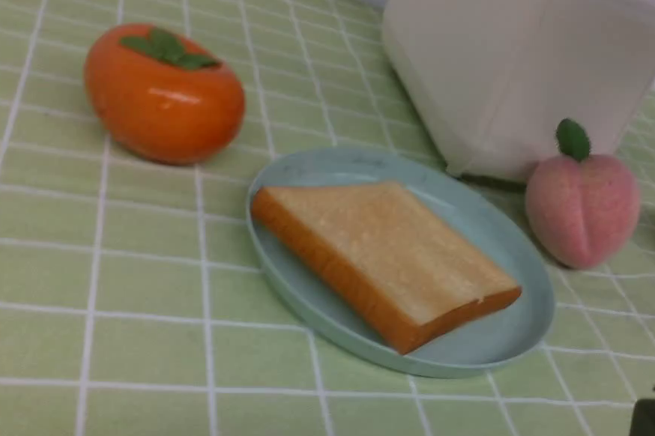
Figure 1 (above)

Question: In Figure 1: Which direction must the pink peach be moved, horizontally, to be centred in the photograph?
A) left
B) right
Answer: A)

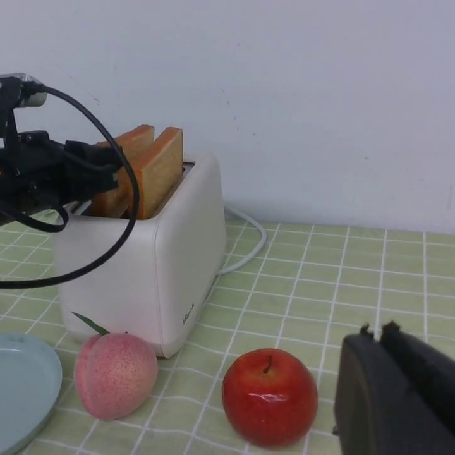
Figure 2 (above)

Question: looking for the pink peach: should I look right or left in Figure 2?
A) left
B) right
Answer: A)

